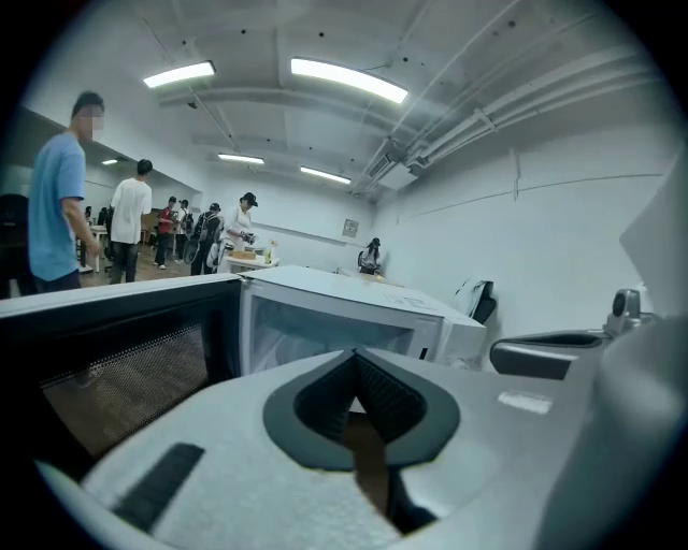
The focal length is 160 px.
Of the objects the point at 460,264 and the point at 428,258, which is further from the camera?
the point at 428,258

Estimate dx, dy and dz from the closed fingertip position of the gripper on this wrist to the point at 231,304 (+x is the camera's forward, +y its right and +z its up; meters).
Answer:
(0.108, -0.189, 0.004)

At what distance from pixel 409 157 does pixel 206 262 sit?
3.731 metres

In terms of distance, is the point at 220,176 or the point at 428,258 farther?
the point at 220,176

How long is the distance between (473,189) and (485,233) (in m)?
0.690

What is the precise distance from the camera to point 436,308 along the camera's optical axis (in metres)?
0.291

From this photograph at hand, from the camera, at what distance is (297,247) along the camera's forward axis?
4616 millimetres

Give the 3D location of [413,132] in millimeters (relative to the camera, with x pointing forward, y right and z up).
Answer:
(2139, 1108, 2402)

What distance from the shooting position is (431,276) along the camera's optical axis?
2.275 m

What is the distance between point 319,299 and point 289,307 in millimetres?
294

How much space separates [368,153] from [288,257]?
11.282 ft

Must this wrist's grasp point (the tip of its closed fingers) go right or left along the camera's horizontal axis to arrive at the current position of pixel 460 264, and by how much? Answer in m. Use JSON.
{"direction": "right", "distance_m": 1.409}

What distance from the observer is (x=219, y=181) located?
12.279 ft

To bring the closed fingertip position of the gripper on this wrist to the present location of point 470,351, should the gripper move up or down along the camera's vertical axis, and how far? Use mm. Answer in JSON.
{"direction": "down", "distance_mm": 79}

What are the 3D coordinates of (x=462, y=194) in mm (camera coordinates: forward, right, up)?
(1886, 1619, 1109)

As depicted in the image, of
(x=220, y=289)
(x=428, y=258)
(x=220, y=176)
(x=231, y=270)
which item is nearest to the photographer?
(x=220, y=289)

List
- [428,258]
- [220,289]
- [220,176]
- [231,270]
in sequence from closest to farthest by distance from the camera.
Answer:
[220,289] < [231,270] < [428,258] < [220,176]

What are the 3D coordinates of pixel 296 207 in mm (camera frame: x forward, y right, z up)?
(4443, -1527, 1919)

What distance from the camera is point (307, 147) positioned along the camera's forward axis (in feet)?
10.514

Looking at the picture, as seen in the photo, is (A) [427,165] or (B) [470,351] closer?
(B) [470,351]

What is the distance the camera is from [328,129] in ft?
8.332

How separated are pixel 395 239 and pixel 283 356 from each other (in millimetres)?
3522

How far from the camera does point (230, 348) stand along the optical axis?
0.223 metres

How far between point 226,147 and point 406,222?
16.478 ft

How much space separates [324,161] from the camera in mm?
3680

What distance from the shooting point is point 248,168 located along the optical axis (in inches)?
153.22

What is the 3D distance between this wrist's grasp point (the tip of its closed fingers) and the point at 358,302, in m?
0.134
